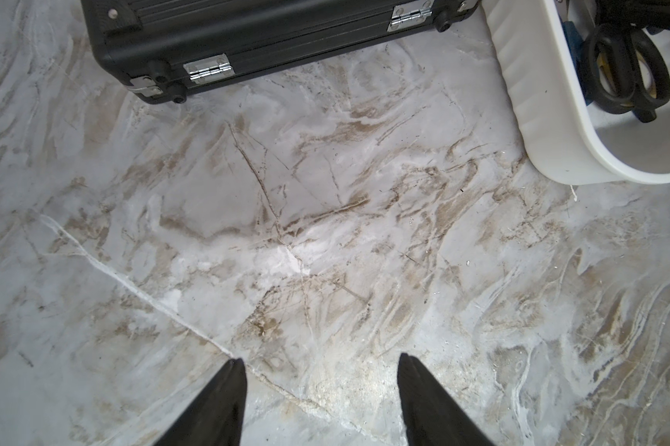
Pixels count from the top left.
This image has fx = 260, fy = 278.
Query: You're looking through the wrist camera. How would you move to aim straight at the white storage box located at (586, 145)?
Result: Needs 16.6 centimetres to the right and 5.4 centimetres up to point at the white storage box.
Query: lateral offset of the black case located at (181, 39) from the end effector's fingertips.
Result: 9.4 centimetres to the left, approximately.
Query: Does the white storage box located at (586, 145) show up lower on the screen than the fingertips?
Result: No.
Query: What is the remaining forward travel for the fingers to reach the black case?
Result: 14.2 centimetres.
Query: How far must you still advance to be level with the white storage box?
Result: 10.4 centimetres or so.
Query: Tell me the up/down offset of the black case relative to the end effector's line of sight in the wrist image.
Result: Roughly 11.1 centimetres up.
